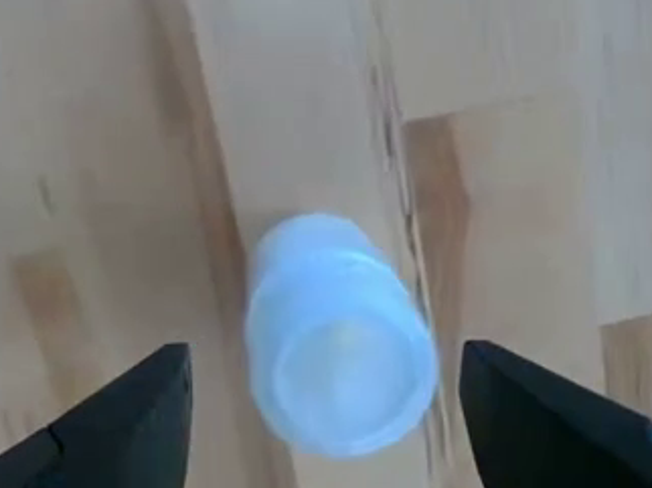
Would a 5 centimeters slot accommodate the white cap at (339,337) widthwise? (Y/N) Y
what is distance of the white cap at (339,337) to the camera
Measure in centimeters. 10.4
